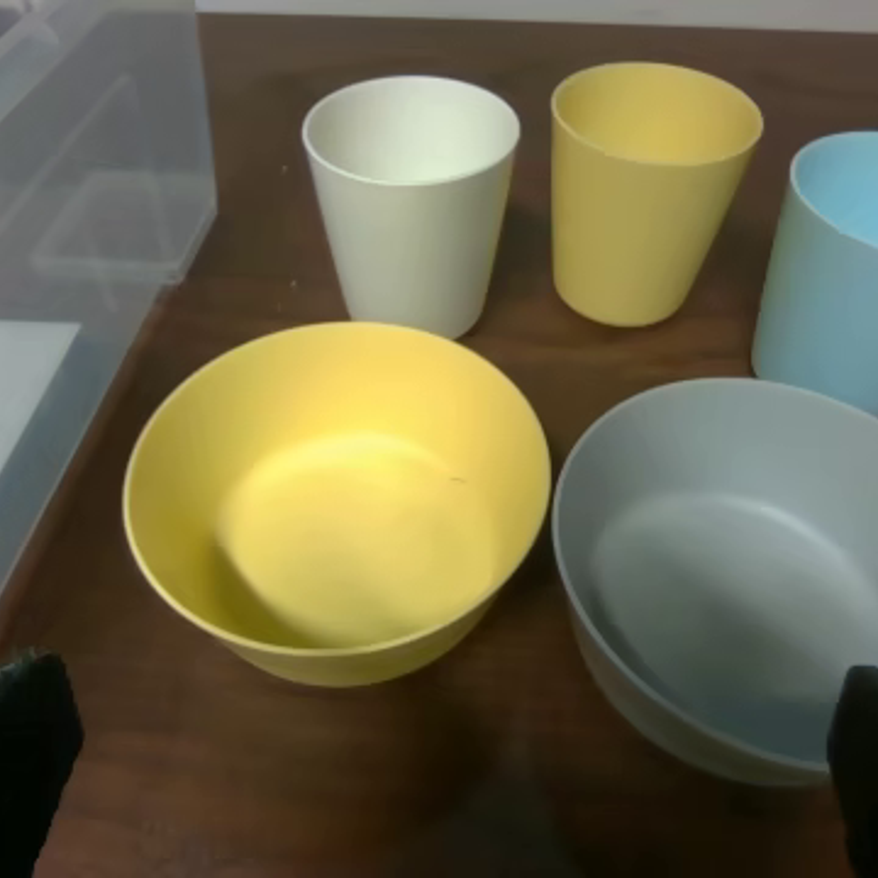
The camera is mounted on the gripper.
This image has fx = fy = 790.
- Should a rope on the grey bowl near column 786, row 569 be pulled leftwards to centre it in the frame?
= yes
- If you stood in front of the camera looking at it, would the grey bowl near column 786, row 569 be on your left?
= yes
